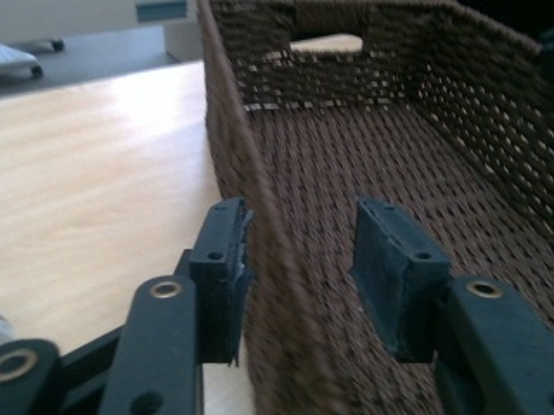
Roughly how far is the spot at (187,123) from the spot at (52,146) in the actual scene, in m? 0.131
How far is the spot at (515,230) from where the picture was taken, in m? 0.291
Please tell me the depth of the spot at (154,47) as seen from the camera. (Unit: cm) 211.7
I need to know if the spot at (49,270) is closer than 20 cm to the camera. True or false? False.
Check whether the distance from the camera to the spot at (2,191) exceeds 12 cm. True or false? True.
